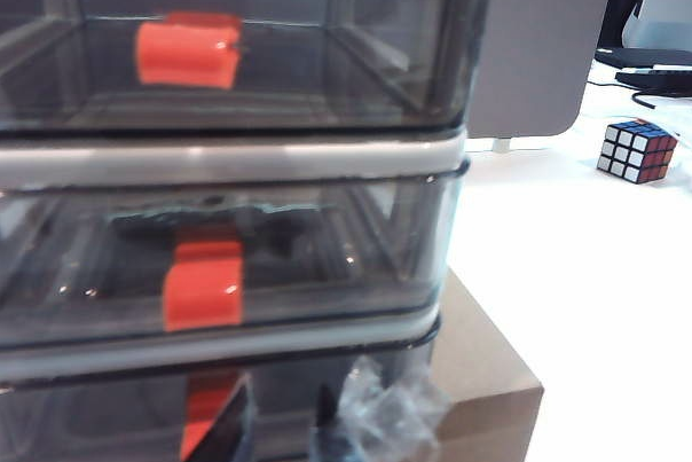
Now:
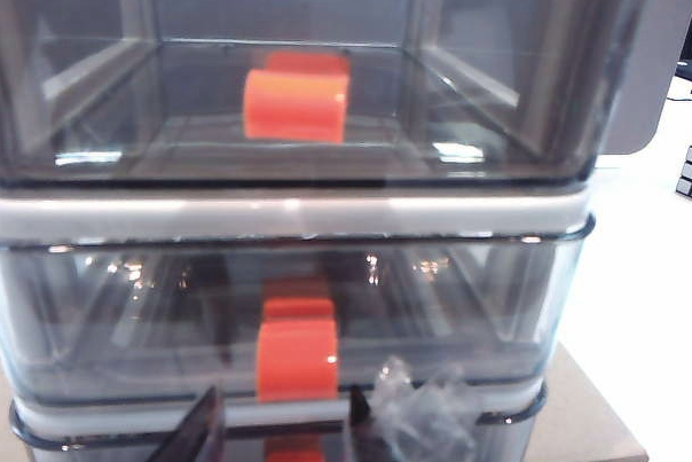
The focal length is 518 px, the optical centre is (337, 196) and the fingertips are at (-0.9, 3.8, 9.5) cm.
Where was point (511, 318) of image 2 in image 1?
[405, 253]
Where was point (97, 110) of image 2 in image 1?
[16, 76]
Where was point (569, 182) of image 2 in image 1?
[443, 129]
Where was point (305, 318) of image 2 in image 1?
[213, 258]
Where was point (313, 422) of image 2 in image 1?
[227, 358]
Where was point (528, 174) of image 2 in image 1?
[409, 123]
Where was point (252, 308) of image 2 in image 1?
[168, 256]
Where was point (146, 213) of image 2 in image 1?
[56, 161]
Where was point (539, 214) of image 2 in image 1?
[416, 156]
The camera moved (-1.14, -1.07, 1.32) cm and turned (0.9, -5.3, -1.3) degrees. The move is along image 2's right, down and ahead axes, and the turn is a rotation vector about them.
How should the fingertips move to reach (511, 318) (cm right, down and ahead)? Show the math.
Match in image 1: (405, 253)
Lens distortion: small
With the camera's turn undone = (405, 253) rotated by (-0.9, 5.3, 1.3) degrees = (453, 264)
Disparity in x = 453 − 511 = -58 px
Pixels from centre = 453 − 337 = 116 px
Depth = (focal length × move right − pixels from centre × move ahead) / disparity = (518 × (-1.14) − 116 × 1.32) / (-58) = (-590.52 − 153.12) / (-58) = -743.64 / (-58) = 12.8 cm
Right of the camera = (x − centre x) × depth / focal length = (511 − 337) × 12.8 / 518 = 4.3 cm
Down from the camera = (y − centre y) × depth / focal length = (318 − 196) × 12.8 / 518 = 3.0 cm
Offset = (right, down, depth) − fingertips = (4.3, 3.0, 12.8) − (-0.9, 3.8, 9.5) = (5.2, -0.8, 3.3) cm
If I closed now, would that point be between the fingertips? no
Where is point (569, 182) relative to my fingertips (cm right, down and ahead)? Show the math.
Match in image 1: (443, 129)
Lens distortion: small
With the camera's turn undone = (443, 129) rotated by (-0.9, 5.3, 1.3) degrees = (495, 139)
Disparity in x = 495 − 569 = -74 px
Pixels from centre = 495 − 337 = 158 px
Depth = (focal length × move right − pixels from centre × move ahead) / disparity = (518 × (-1.14) − 158 × 1.32) / (-74) = (-590.52 − 208.56) / (-74) = -799.08 / (-74) = 10.8 cm
Right of the camera = (x − centre x) × depth / focal length = (569 − 337) × 10.8 / 518 = 4.8 cm
Down from the camera = (y − centre y) × depth / focal length = (182 − 196) × 10.8 / 518 = -0.3 cm
Offset = (right, down, depth) − fingertips = (4.8, -0.3, 10.8) − (-0.9, 3.8, 9.5) = (5.7, -4.1, 1.3) cm
If I closed now, would that point be between the fingertips? no
